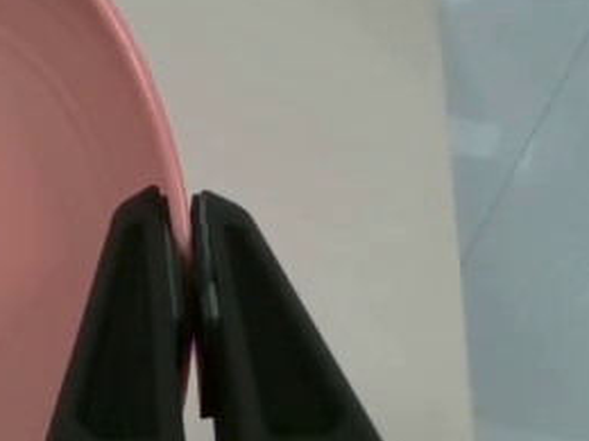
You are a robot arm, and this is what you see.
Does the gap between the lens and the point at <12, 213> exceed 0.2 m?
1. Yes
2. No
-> 2
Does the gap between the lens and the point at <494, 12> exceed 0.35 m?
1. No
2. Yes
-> 2
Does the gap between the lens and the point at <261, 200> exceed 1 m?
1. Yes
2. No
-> 2
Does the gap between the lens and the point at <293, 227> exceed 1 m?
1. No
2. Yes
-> 1
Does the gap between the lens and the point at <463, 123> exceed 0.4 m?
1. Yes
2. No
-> 1
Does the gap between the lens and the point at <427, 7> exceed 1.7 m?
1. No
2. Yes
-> 1
